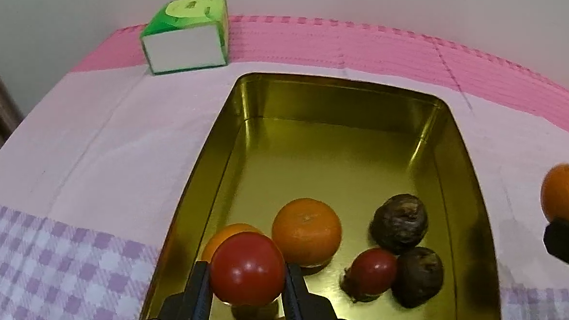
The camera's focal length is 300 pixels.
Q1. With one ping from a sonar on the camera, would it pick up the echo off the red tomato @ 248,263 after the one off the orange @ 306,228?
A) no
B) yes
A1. A)

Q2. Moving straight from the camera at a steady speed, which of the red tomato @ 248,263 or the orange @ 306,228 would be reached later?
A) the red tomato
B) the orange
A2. B)

